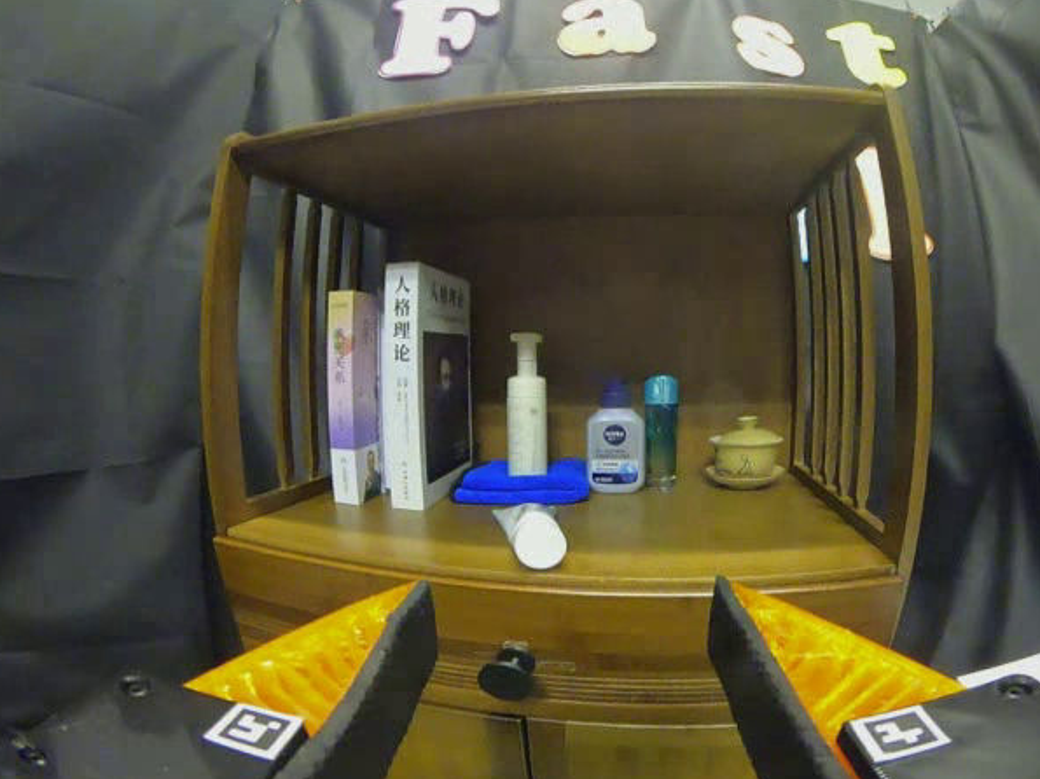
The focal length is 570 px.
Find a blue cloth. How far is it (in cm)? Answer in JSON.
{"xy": [493, 488], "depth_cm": 55.1}
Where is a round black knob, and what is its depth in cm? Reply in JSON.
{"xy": [509, 676], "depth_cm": 32.3}
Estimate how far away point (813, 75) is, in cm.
132.4
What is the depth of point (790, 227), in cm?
67.2
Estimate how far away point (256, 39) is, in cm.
100.1
